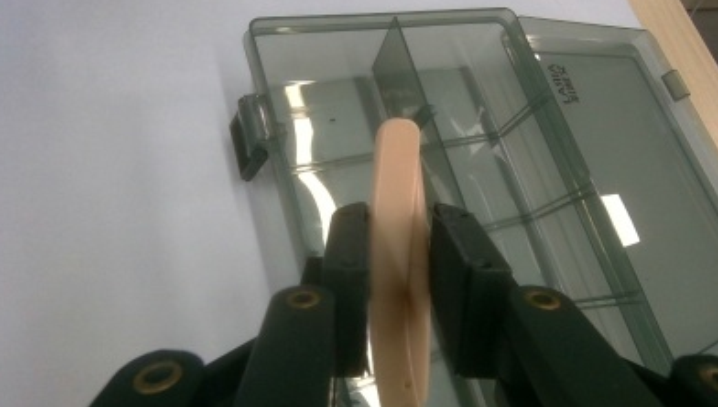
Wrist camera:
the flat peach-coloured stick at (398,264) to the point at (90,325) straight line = 0.13 m
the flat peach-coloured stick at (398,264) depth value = 0.08 m
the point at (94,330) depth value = 0.15 m
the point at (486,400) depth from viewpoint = 0.17 m
